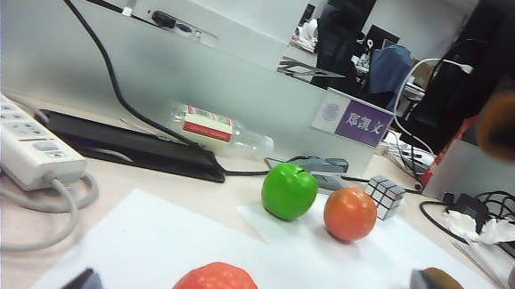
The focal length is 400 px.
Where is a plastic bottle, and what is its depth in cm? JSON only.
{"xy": [220, 134], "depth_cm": 66.9}
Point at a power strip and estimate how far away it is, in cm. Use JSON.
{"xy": [36, 157], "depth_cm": 40.0}
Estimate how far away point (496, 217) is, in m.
1.044
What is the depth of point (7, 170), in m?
0.407
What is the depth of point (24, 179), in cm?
39.8
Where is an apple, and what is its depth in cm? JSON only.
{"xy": [290, 188], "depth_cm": 56.1}
